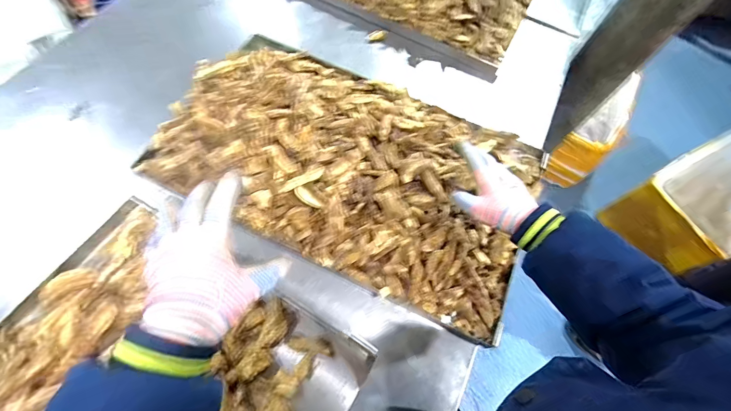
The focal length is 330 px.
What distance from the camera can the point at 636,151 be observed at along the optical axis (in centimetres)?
125.6

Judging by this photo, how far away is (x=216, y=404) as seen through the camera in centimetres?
24.4

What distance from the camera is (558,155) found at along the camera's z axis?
4.343ft

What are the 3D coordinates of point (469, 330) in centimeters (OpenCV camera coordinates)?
(17.2, 20.8, 55.0)

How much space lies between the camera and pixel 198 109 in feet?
2.02

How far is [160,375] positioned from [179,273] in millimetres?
79

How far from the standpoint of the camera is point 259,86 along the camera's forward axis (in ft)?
2.15

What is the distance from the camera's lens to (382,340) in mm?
555

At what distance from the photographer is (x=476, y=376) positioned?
3.938ft

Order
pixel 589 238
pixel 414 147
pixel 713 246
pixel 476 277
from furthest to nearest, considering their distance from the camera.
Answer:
pixel 713 246 > pixel 414 147 > pixel 476 277 > pixel 589 238

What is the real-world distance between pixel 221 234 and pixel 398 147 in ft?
1.34

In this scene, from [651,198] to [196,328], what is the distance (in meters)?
1.48

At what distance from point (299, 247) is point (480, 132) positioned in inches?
16.93

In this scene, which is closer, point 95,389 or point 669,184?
point 95,389

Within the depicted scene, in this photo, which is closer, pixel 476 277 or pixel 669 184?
pixel 476 277

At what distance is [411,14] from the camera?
78.5cm

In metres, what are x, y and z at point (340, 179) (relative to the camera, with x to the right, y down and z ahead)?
(-0.045, -0.046, 0.591)

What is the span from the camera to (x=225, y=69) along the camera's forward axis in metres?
0.68

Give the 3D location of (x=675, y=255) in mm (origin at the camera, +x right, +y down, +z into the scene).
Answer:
(1115, 181, 1194)

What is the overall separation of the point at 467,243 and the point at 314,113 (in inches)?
14.73

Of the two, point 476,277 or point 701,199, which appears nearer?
point 476,277

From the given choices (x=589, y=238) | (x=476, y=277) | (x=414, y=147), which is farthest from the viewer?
(x=414, y=147)

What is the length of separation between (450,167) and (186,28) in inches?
28.04
